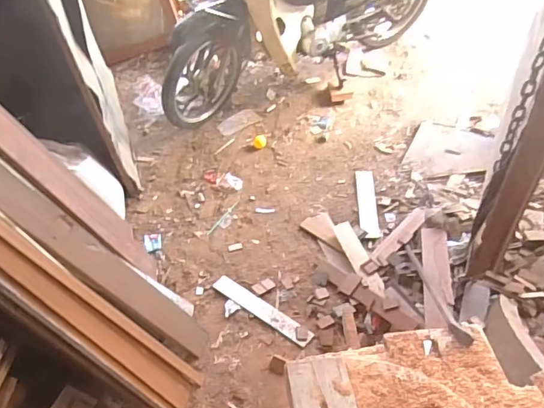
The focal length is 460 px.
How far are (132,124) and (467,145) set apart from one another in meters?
1.83

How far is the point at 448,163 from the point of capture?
2.31m

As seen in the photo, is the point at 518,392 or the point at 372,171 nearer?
the point at 518,392

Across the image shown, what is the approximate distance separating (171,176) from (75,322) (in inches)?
48.70

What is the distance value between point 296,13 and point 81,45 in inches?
41.59

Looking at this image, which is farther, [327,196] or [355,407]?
[327,196]

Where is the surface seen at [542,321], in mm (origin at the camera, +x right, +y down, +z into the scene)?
(879, 389, 1536)

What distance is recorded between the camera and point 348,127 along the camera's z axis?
8.451 ft

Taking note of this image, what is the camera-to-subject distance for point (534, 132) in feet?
4.00

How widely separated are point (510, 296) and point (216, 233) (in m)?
1.18

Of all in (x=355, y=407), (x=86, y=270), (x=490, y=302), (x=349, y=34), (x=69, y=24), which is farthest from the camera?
(x=349, y=34)

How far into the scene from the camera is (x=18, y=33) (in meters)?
2.00

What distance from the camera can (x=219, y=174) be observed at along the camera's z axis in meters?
2.39

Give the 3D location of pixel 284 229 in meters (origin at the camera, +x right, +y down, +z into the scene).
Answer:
(0.051, 0.120, 2.053)

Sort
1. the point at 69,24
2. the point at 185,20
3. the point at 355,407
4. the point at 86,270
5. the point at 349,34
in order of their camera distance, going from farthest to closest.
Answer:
the point at 349,34 > the point at 185,20 > the point at 69,24 > the point at 86,270 > the point at 355,407

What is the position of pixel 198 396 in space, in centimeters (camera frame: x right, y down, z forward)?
(-25.4, 66.5, 151.2)

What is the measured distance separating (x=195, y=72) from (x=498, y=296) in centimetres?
169.4

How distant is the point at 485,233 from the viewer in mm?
1537

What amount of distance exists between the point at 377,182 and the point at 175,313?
1.15 m

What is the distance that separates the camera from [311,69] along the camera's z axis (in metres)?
2.75

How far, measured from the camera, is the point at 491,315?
5.027ft

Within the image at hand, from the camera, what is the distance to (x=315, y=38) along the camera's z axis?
8.473ft

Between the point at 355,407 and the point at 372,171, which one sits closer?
the point at 355,407
